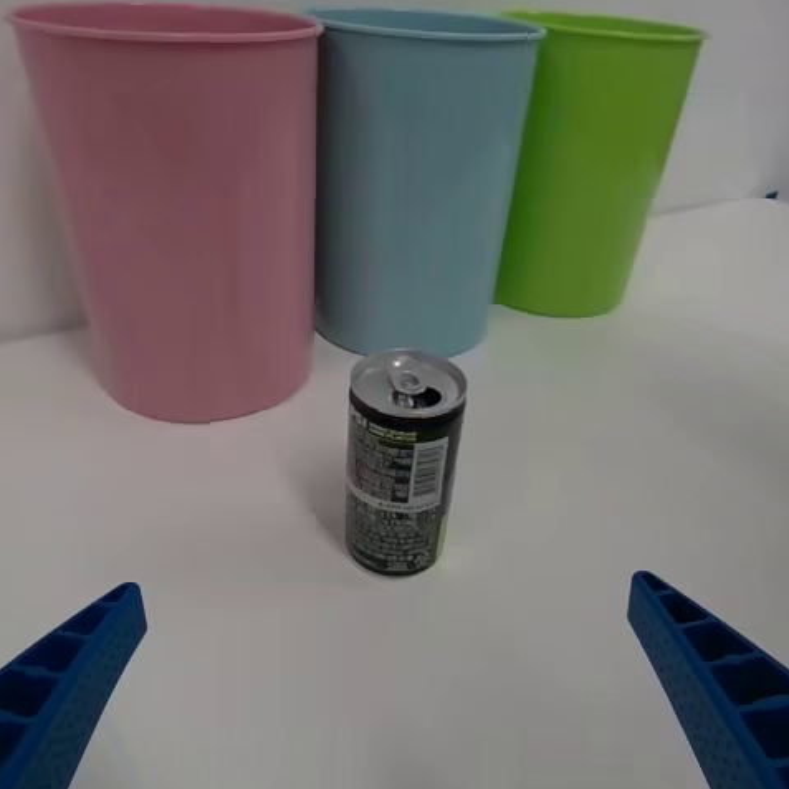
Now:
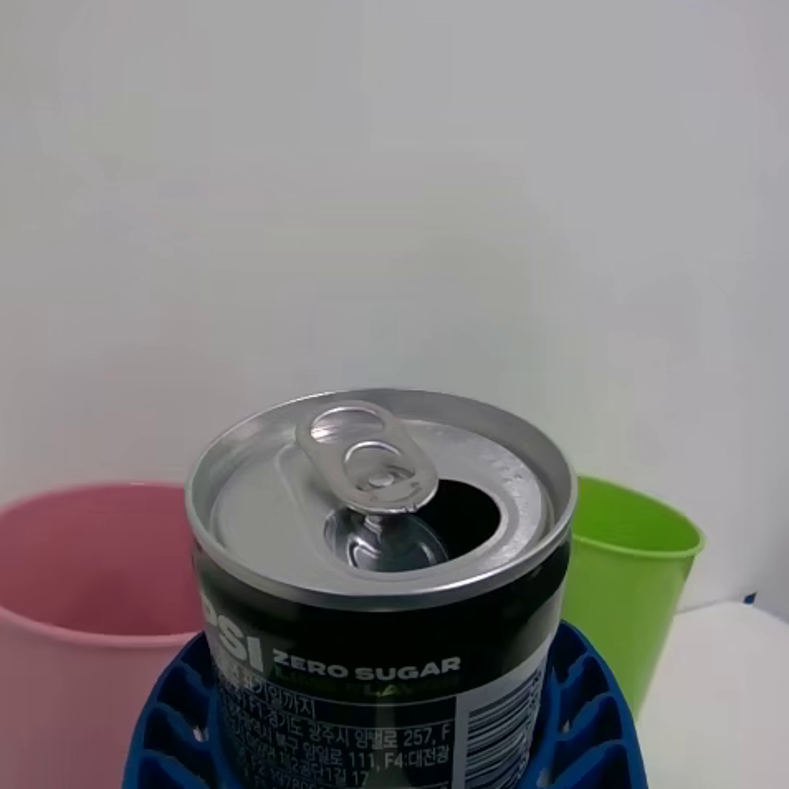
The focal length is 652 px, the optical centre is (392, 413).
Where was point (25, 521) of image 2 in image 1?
[54, 18]
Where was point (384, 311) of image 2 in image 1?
out of view
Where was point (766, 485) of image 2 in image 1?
out of view
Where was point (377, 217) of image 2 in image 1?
out of view
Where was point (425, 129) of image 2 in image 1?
out of view
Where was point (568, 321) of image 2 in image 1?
out of view
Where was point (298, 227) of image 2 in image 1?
out of view
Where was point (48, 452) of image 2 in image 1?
out of view
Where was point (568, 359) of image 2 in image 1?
out of view
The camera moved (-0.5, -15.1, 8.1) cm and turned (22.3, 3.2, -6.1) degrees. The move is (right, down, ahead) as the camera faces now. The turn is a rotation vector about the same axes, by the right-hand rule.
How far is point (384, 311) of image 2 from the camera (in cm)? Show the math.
In image 1: out of view, so can't triangulate
Estimated depth ≈ 46.3 cm
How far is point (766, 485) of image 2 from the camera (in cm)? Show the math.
In image 1: out of view, so can't triangulate
Estimated depth ≈ 82.5 cm
